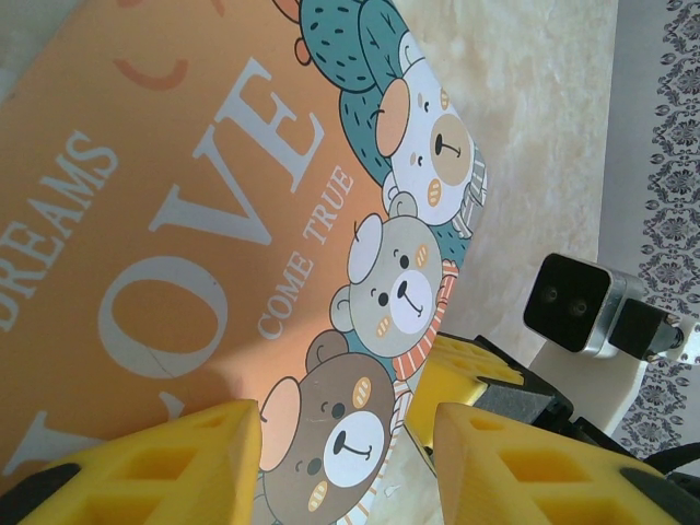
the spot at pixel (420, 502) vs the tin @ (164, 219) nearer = The tin @ (164, 219)
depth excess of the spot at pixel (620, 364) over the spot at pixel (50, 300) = 12.8 cm
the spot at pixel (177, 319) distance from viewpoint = 8.0 cm
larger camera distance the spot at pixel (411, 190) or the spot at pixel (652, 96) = The spot at pixel (652, 96)
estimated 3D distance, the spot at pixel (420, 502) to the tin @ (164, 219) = 30.1 cm
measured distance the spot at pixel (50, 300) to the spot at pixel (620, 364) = 21.7 cm
